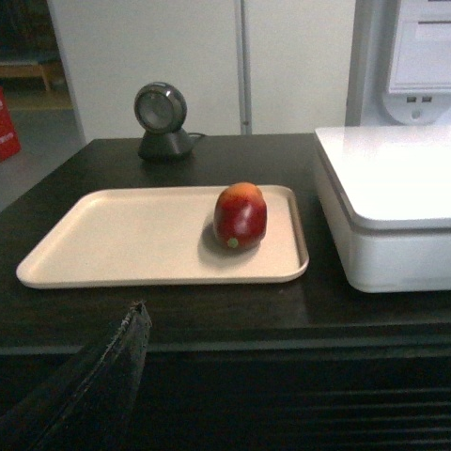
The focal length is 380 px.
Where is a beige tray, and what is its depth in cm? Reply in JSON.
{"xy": [118, 235], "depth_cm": 46.4}
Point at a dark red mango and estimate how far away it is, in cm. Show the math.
Pixel: (241, 218)
Endpoints: (213, 216), (267, 216)
Size in pixels = 267 - 213 = 54 px
Physical size ≈ 5.9 cm
Depth = focal length * physical size / size in pixels = 380 * 5.9 / 54 = 41.5 cm
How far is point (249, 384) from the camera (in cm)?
34.6
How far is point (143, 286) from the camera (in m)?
0.382
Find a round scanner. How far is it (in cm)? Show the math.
Pixel: (163, 120)
Endpoints: (159, 82), (167, 159)
Size in pixels = sqrt((167 - 159)^2 + (159 - 82)^2) = 77 px
Physical size ≈ 13.2 cm
Depth = focal length * physical size / size in pixels = 380 * 13.2 / 77 = 65.1 cm
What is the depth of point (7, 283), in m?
0.388
